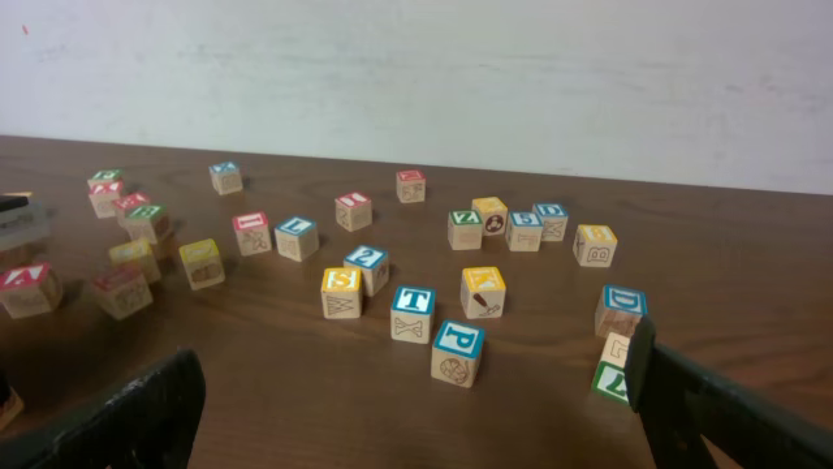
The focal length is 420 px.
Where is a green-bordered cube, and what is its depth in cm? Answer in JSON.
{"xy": [464, 219], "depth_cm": 42.2}
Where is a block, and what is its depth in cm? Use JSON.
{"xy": [458, 343], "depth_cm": 28.1}
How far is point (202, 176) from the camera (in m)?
0.58
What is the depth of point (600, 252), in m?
0.41
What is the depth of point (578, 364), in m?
0.31
